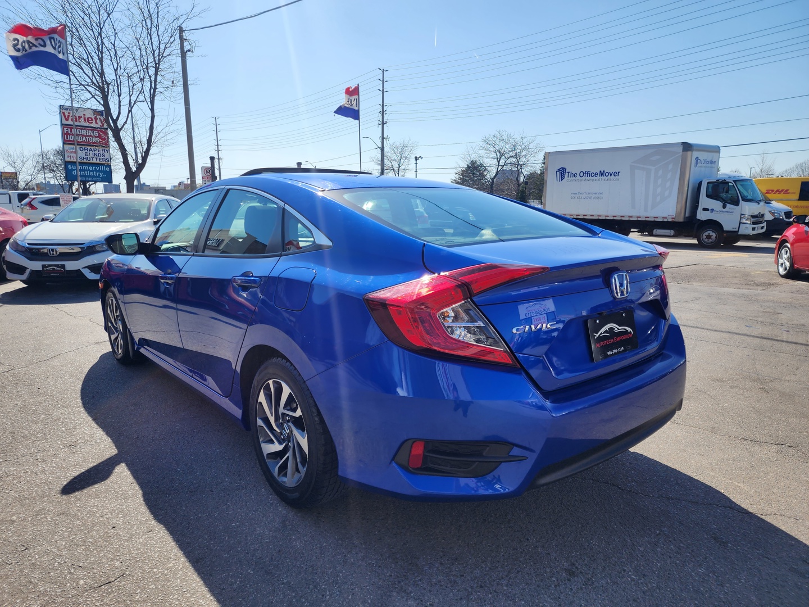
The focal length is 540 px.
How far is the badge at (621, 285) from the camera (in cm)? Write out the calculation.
Opposite edges: (620, 271), (620, 299)
Physical size ≈ 9.8 cm
Size in pixels = 299 - 271 = 28 px
Depth = focal length · physical size / size in pixels = 540 · 9.8 / 28 = 189.0 cm
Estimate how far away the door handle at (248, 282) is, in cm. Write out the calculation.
Opposite edges: (231, 282), (262, 281)
Physical size ≈ 12.5 cm
Size in pixels = √((262 - 231)² + (282 - 281)²) = 31 px
Depth = focal length · physical size / size in pixels = 540 · 12.5 / 31 = 217.7 cm
